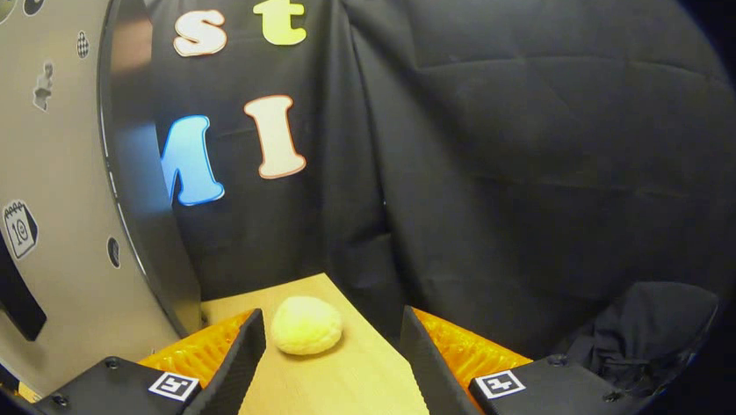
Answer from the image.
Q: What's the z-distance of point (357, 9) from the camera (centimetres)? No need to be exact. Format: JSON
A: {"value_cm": 81}
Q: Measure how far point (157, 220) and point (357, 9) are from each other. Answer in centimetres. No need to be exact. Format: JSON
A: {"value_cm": 102}
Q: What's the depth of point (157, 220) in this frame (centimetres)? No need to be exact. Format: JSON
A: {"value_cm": 40}
